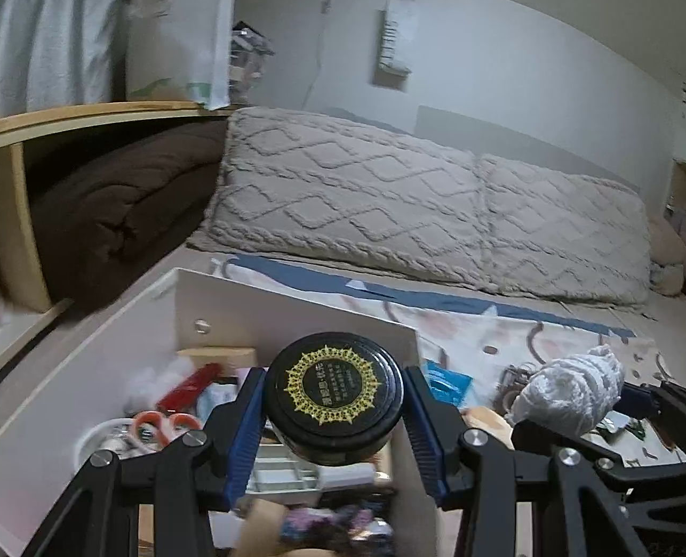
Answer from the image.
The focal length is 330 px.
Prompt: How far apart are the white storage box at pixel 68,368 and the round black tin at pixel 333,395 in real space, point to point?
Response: 20cm

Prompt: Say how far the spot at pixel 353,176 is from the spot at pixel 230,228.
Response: 29cm

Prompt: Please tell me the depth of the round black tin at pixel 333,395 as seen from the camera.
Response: 10cm

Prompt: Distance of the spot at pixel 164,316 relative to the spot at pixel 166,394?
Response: 9cm

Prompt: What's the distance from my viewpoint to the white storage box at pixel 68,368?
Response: 16cm

